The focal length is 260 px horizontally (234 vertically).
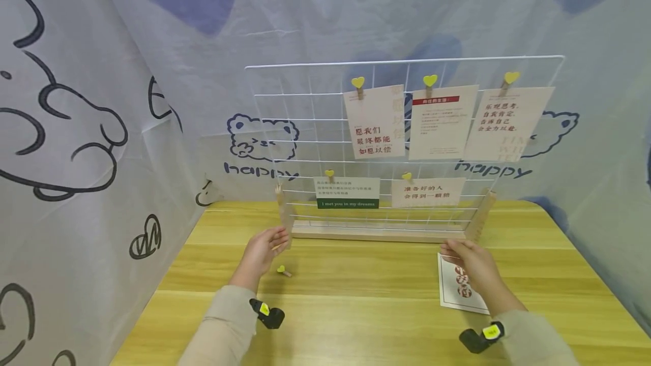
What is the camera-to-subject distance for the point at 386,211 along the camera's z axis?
0.623 m

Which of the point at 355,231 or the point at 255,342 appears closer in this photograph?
the point at 255,342

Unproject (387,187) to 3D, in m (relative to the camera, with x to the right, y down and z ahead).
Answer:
(0.130, 0.011, 0.554)

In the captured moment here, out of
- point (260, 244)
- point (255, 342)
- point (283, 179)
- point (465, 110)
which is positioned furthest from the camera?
point (283, 179)

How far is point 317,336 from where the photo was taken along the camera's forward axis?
1.670 ft

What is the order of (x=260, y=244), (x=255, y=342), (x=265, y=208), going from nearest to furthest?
(x=260, y=244) → (x=255, y=342) → (x=265, y=208)

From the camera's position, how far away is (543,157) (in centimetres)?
63.5

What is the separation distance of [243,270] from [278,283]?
0.202m

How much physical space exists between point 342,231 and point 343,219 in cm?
3.7

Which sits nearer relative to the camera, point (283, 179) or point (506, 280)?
point (506, 280)

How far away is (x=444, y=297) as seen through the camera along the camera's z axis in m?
0.550

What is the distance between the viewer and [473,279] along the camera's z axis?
0.417 meters

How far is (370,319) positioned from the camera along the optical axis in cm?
52.9

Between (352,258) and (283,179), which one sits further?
(283,179)

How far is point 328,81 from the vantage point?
1.669 feet

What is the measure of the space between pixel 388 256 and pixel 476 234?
8.23 inches

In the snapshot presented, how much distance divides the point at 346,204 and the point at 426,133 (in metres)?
0.252

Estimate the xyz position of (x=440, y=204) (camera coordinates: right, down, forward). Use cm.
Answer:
(25.1, 5.3, 57.1)

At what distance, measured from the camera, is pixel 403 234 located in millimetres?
659

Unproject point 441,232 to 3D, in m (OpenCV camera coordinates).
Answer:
(0.295, 0.141, 0.661)

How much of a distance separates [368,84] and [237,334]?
1.684 feet

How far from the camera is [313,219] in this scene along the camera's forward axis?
696 mm

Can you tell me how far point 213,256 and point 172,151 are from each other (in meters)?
0.314
